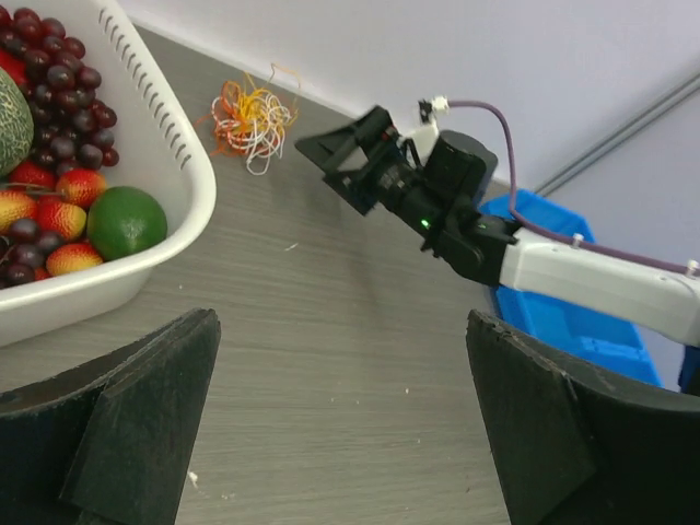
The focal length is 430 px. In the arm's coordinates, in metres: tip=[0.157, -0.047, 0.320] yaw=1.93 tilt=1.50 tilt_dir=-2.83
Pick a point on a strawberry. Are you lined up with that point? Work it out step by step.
Strawberry: at (27, 174)
Spot straight below the gripper: (157, 463)
Error right in the image: about -0.174 m
Error up in the image: about 0.221 m
Image right, in the arm's axes = (cos(yaw), sin(yaw)) = (cos(1.93), sin(1.93)) = (-0.352, 0.936)
Image up, in the arm's axes = (-sin(yaw), cos(yaw)) = (-0.936, -0.352)
Move = error right * image right + error up * image up = -0.174 * (-0.352, 0.936) + 0.221 * (-0.936, -0.352) = (-0.146, -0.241) m
New position = tip + move = (0.157, -0.047) + (-0.146, -0.241) = (0.011, -0.288) m
Distance to move = sqrt((-0.146)^2 + (-0.241)^2) = 0.282 m
Lined up (within 0.02 m)? 0.282 >= 0.02, so no
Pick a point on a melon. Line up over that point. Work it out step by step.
Melon: at (15, 115)
Spot straight below the gripper: (157, 463)
Error right in the image: about -0.186 m
Error up in the image: about 0.232 m
Image right, in the arm's axes = (cos(yaw), sin(yaw)) = (cos(1.93), sin(1.93)) = (-0.352, 0.936)
Image up, in the arm's axes = (-sin(yaw), cos(yaw)) = (-0.936, -0.352)
Move = error right * image right + error up * image up = -0.186 * (-0.352, 0.936) + 0.232 * (-0.936, -0.352) = (-0.152, -0.256) m
New position = tip + move = (0.157, -0.047) + (-0.152, -0.256) = (0.005, -0.303) m
Distance to move = sqrt((-0.152)^2 + (-0.256)^2) = 0.298 m
Lined up to begin with (within 0.02 m)? 0.298 >= 0.02, so no
